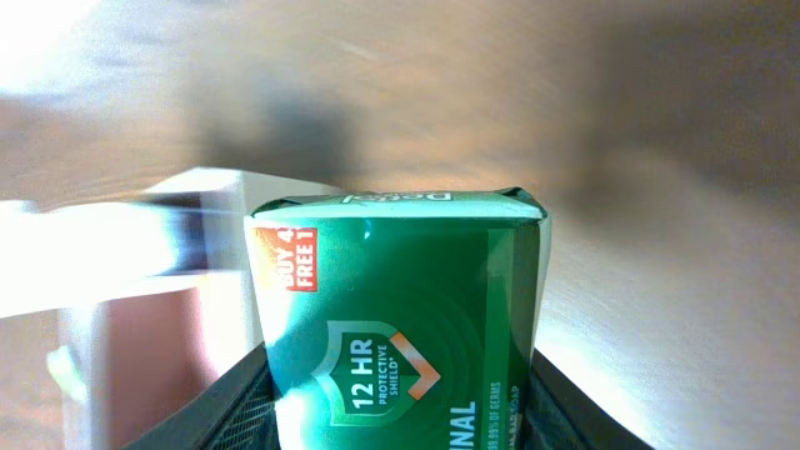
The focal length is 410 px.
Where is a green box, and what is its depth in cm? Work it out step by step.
Location: (398, 275)
Endpoints: (263, 328), (536, 317)
Size in the image = sqrt((536 - 263)^2 + (328 - 317)^2) = 273 px
True size ≈ 5.0 cm
Distance from the camera = focal length * true size / size in the image = 410 * 5.0 / 273 = 7.5 cm
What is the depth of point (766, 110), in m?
0.17
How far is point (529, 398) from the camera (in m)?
0.08
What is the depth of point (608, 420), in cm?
6.3
